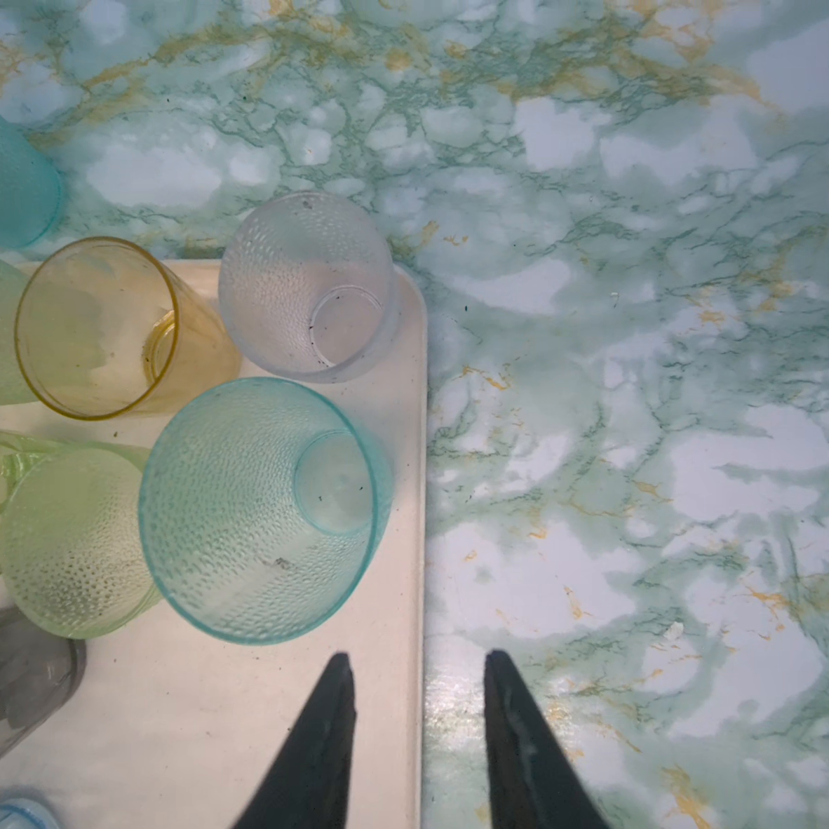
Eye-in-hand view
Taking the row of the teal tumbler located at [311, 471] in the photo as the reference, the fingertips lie below it.
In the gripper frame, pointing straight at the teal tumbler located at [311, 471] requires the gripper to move down.
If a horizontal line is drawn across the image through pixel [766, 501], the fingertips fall below it.
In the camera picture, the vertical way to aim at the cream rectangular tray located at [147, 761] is down.
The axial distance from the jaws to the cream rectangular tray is 9.0 cm.
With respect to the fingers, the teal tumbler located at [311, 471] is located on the left.
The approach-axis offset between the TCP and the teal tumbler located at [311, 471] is 15.8 cm.
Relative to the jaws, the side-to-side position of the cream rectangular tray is 14.7 cm to the left.
